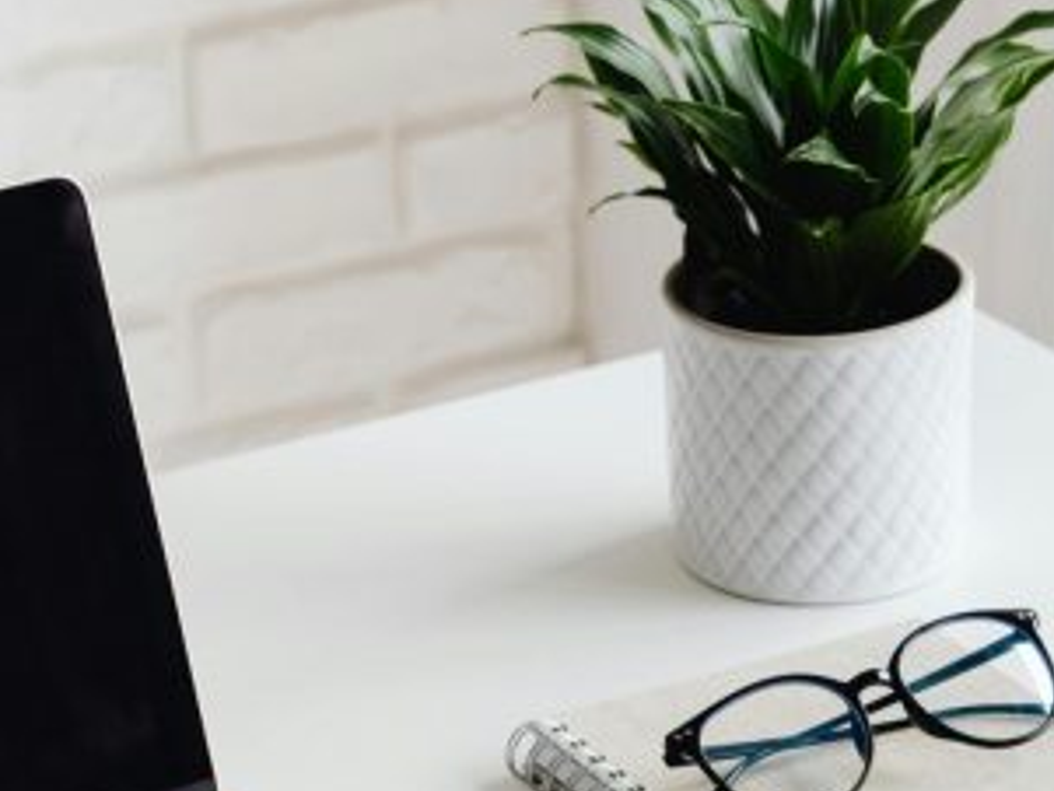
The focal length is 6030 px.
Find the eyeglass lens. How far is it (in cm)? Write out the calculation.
Location: (786, 747)
Edge pixels: (698, 736), (863, 754)
Size in pixels = √((863 − 698)² + (754 − 736)²) = 166 px
Real size ≈ 5.6 cm
Depth = focal length × real size ÷ size in pixels = 6030 × 5.6 ÷ 166 = 203.4 cm
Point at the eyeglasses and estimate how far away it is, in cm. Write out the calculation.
Location: (849, 715)
Edge pixels: (670, 764), (1052, 659)
Size in pixels = √((1052 − 670)² + (764 − 659)²) = 396 px
Real size ≈ 13.4 cm
Depth = focal length × real size ÷ size in pixels = 6030 × 13.4 ÷ 396 = 204.0 cm
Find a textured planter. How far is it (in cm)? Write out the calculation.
Location: (821, 449)
Edge pixels: (674, 519), (968, 383)
Size in pixels = √((968 − 674)² + (519 − 383)²) = 324 px
Real size ≈ 11.5 cm
Depth = focal length × real size ÷ size in pixels = 6030 × 11.5 ÷ 324 = 214.0 cm
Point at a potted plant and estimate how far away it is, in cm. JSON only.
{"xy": [814, 246], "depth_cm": 211.8}
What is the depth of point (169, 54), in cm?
294.4
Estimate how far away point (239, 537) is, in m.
2.243
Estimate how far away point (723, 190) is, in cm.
213.5
